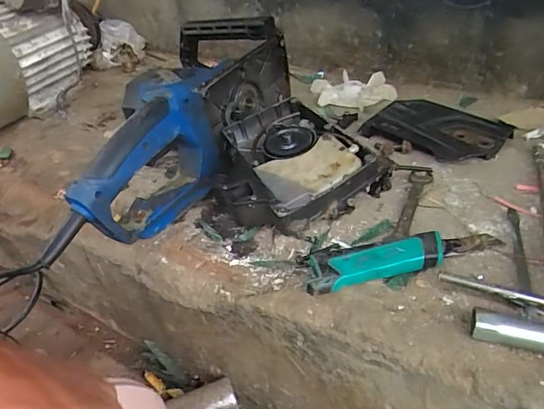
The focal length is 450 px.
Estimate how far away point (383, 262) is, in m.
0.39
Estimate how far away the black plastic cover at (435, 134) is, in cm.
58.1
